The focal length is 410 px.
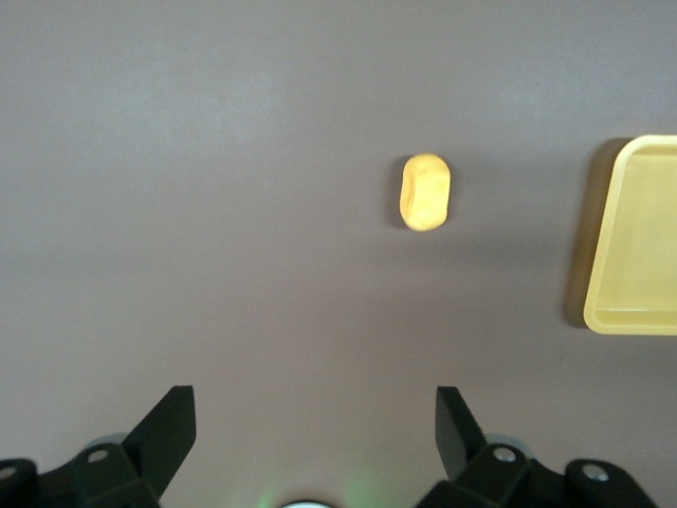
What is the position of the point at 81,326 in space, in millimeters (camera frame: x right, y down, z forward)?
(-375, 98, 587)

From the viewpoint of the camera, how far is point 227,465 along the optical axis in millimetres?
648

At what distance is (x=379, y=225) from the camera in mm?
536

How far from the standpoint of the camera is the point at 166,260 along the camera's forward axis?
0.556 m

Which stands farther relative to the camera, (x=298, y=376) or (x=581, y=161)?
(x=298, y=376)

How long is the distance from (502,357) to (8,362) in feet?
2.386

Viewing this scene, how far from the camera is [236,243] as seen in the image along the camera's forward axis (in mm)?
547

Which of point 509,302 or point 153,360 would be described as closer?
point 509,302

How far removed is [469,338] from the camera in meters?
0.576

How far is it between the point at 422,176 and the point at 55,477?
42.7cm

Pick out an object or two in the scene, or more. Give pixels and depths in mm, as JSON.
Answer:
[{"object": "potato", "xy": [425, 193], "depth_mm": 471}, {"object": "tray", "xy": [640, 238], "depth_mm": 529}]

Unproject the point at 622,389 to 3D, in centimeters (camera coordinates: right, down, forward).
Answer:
(40.9, 19.2, 59.2)

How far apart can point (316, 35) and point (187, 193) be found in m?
0.250

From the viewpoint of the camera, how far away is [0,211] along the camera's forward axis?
21.39 inches

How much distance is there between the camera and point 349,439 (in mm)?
628

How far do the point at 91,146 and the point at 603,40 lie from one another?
0.632 meters

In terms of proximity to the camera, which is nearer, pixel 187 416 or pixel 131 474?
pixel 131 474

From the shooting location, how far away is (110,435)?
2.049 feet
